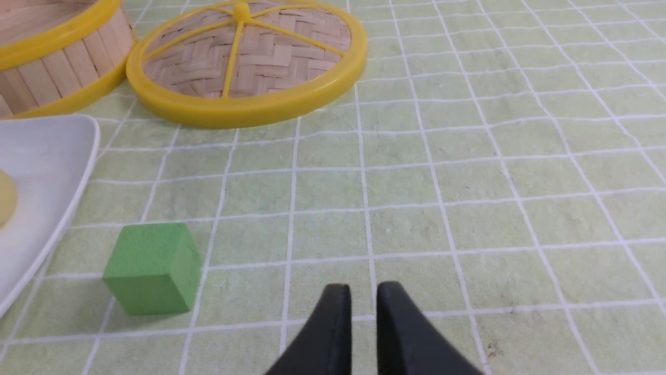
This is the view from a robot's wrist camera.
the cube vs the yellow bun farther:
the yellow bun
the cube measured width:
5.1 cm
